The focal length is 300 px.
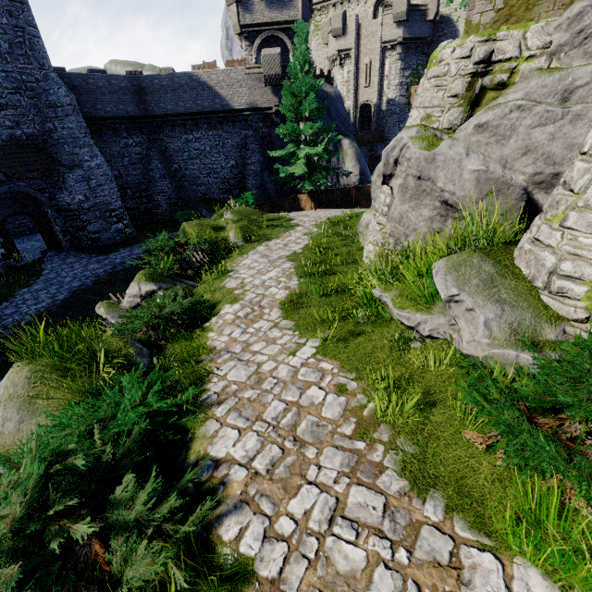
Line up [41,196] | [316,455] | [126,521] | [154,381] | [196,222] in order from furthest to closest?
[41,196] > [196,222] > [154,381] > [316,455] > [126,521]

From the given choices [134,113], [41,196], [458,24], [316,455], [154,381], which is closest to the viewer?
[316,455]

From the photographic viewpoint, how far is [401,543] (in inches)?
98.8

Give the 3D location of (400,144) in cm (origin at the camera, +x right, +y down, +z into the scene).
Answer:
(204, -297, 582)

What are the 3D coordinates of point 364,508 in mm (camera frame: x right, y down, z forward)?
(652, 2007, 2799)

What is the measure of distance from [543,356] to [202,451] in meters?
4.06

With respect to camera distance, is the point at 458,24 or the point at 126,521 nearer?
the point at 126,521

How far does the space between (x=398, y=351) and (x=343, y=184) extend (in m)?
22.7

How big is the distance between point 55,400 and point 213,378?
2684mm

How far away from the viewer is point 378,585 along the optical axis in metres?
2.27

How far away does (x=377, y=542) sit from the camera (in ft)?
8.30

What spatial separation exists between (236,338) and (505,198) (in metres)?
5.49

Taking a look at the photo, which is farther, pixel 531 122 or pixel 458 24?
pixel 458 24

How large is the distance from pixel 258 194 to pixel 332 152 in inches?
310

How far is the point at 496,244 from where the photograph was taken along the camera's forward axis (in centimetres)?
470

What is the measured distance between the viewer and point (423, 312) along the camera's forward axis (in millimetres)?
4562

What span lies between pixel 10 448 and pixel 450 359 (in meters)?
6.84

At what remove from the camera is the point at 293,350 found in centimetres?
537

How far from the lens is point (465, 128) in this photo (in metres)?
5.55

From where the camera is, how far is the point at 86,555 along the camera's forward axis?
2562 millimetres

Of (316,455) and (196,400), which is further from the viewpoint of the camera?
(196,400)

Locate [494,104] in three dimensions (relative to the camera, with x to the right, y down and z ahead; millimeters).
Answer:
(3611, -3493, 5387)

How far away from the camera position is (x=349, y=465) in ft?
10.8
